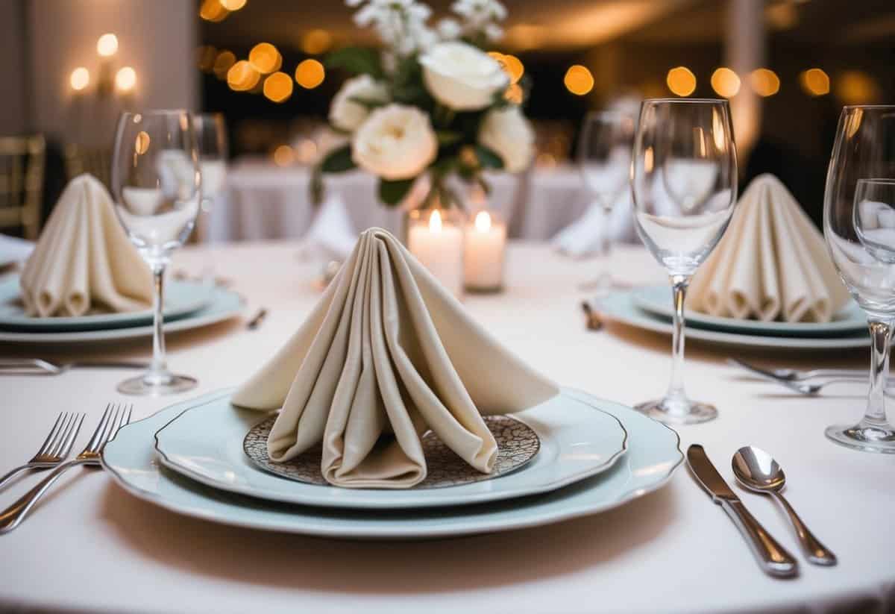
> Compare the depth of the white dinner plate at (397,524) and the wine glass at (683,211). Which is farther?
The wine glass.
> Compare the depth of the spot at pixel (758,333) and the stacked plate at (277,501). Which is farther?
The spot at pixel (758,333).
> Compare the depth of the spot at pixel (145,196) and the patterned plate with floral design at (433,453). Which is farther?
The spot at pixel (145,196).
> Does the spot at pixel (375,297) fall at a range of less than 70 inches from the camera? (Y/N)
Y.
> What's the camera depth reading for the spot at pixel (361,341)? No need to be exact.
Approx. 32 inches.
